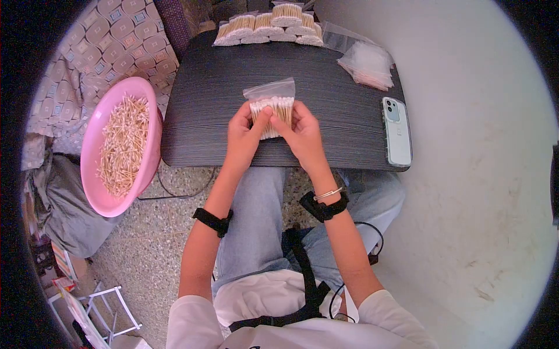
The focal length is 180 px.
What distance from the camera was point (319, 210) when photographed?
33.6cm

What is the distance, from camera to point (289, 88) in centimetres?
24.3

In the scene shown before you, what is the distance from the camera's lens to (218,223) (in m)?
0.286

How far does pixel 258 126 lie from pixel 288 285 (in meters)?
0.339

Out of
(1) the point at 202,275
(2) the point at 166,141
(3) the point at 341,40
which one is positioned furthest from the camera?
(3) the point at 341,40

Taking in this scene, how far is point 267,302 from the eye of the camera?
32.0 cm

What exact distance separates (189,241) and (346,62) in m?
0.507

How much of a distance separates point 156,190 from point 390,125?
102.9 centimetres

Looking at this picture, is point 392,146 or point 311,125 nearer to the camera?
point 311,125

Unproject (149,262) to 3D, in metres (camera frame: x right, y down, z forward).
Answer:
(-0.835, 0.454, 0.707)

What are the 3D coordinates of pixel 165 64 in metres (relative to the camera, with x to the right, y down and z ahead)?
(-0.369, -0.349, 0.328)

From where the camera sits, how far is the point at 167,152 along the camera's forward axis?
1.014ft

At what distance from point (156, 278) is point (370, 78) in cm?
133.2

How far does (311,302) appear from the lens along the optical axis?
0.332 meters

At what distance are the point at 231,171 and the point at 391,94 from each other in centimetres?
40.4

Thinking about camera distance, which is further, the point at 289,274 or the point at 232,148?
the point at 289,274

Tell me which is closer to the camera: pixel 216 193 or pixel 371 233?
pixel 216 193

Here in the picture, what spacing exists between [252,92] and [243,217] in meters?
0.234

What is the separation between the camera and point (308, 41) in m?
0.319

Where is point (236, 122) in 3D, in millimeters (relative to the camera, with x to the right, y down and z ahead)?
(-89, -97, 258)

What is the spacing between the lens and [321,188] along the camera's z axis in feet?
1.010

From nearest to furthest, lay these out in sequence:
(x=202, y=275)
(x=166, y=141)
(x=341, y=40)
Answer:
(x=202, y=275), (x=166, y=141), (x=341, y=40)

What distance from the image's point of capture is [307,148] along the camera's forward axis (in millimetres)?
286
